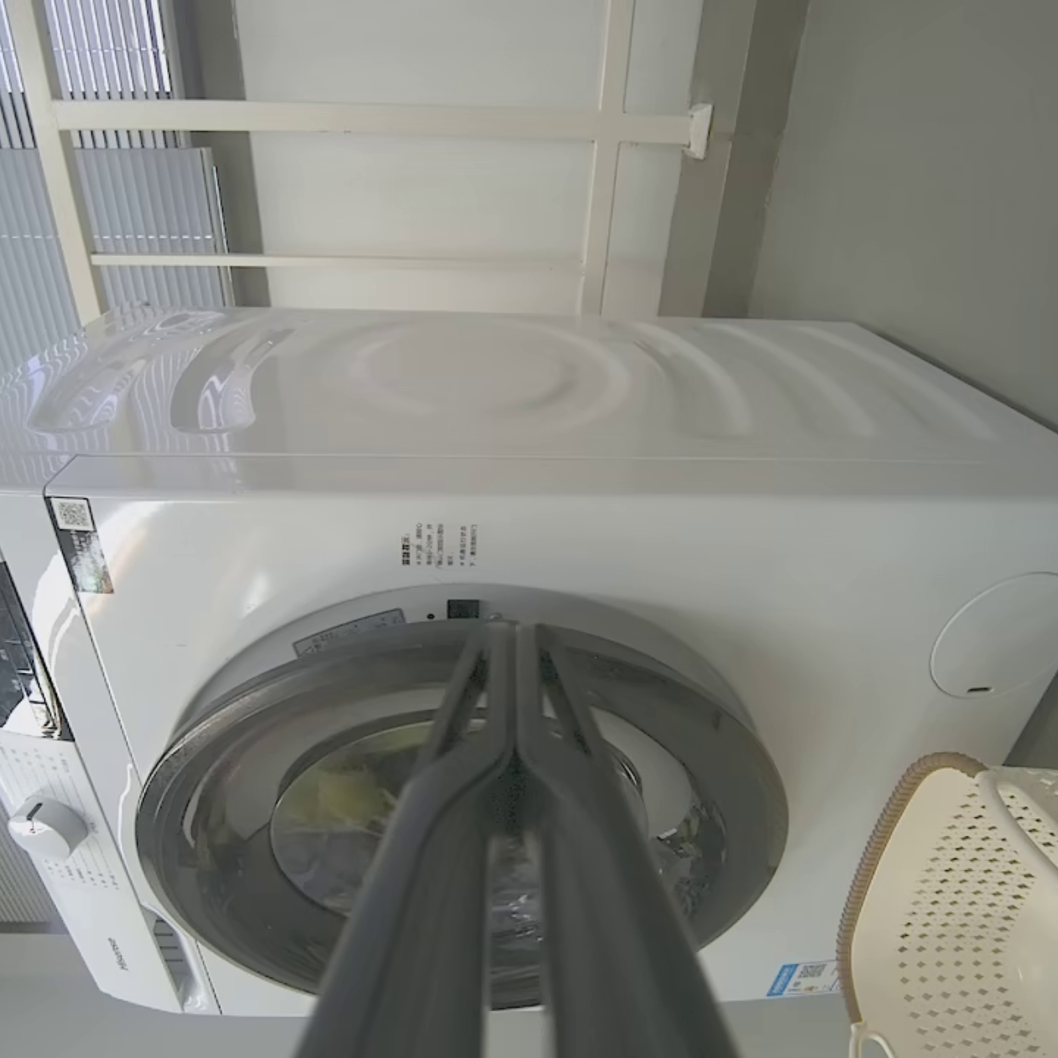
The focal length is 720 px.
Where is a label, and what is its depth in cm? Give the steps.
Location: (443, 541)
Opposite edges: (400, 544), (478, 544)
Size in pixels = 478 − 400 = 78 px
Real size ≈ 4.5 cm
Distance from the camera = focal length × real size ÷ size in pixels = 720 × 4.5 ÷ 78 = 41.5 cm
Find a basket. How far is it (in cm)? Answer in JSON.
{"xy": [992, 972], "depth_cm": 54.4}
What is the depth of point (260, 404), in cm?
49.5
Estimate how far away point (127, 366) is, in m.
0.543
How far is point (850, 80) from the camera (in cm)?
77.7
